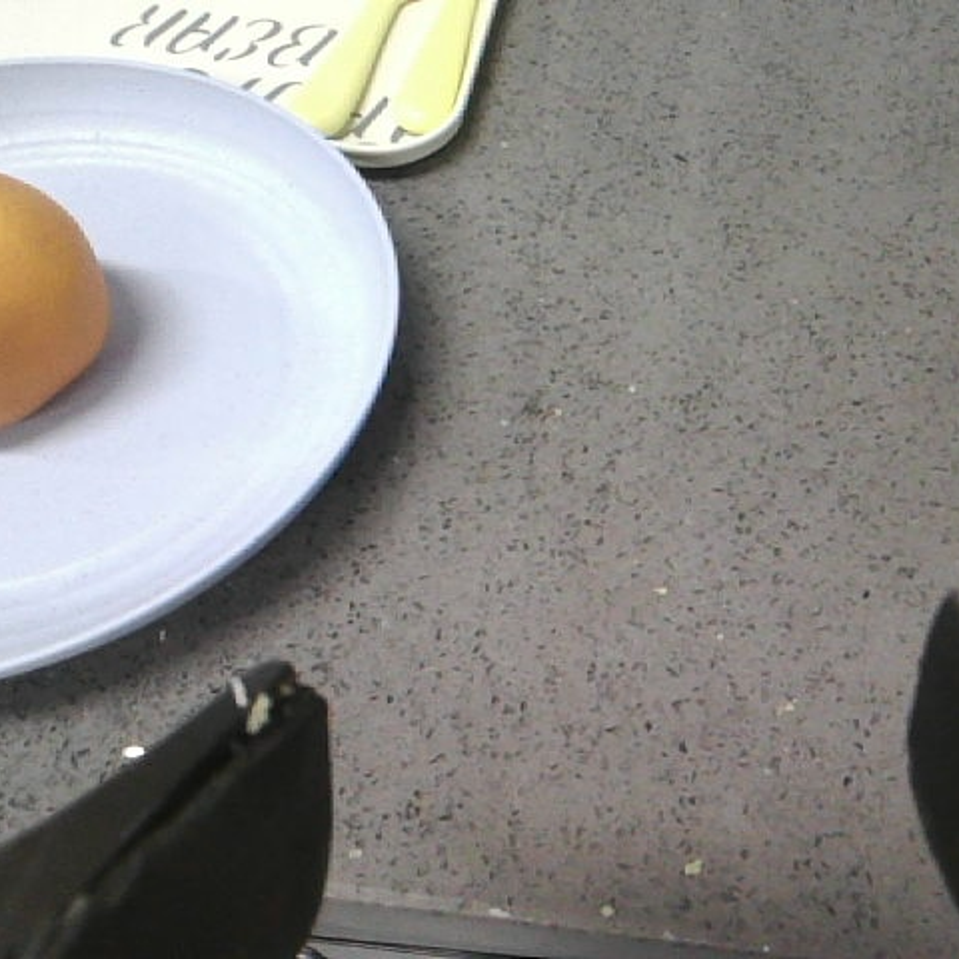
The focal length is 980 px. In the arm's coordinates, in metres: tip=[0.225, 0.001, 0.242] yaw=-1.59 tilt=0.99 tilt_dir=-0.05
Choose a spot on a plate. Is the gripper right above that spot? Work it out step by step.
Plate: at (202, 400)
Where the gripper would land: (590, 944)
Error right in the picture ≈ -0.118 m
Error up in the picture ≈ 0.148 m
Picture right, in the arm's axes = (cos(yaw), sin(yaw)) = (cos(-1.59), sin(-1.59)) = (-0.019, -1.000)
Picture up, in the arm's axes = (-sin(yaw), cos(yaw)) = (1.000, -0.019)
Move = error right × picture right + error up × picture up = -0.118 × (-0.019, -1.000) + 0.148 × (1.000, -0.019) = (0.150, 0.115) m
Goal = tip + move = (0.225, 0.001) + (0.150, 0.115) = (0.375, 0.116) m
Distance to move = √(0.150² + 0.115²) = 0.189 m
Lined up (within 0.02 m)? 0.189 ≥ 0.02, so no
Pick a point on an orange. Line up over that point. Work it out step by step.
Orange: at (20, 300)
Where the gripper would land: (590, 944)
Error right in the picture ≈ -0.147 m
Error up in the picture ≈ 0.139 m
Picture right, in the arm's axes = (cos(yaw), sin(yaw)) = (cos(-1.59), sin(-1.59)) = (-0.019, -1.000)
Picture up, in the arm's axes = (-sin(yaw), cos(yaw)) = (1.000, -0.019)
Move = error right × picture right + error up × picture up = -0.147 × (-0.019, -1.000) + 0.139 × (1.000, -0.019) = (0.142, 0.144) m
Goal = tip + move = (0.225, 0.001) + (0.142, 0.144) = (0.367, 0.145) m
Distance to move = √(0.142² + 0.144²) = 0.202 m
Already lined up (within 0.02 m)? 0.202 ≥ 0.02, so no
